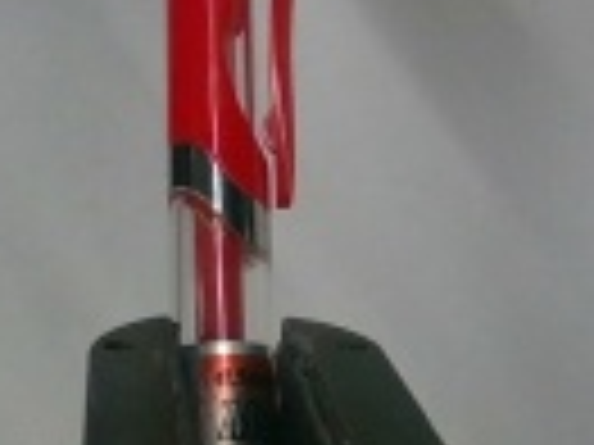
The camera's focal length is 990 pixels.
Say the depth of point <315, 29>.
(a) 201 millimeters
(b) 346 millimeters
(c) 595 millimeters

a

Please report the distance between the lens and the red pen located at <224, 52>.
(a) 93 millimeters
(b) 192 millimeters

a

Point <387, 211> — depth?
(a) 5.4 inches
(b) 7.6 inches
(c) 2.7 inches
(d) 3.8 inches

b

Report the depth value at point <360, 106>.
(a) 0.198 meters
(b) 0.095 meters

a

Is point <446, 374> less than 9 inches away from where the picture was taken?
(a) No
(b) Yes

b

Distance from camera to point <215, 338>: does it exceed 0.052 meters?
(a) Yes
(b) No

a

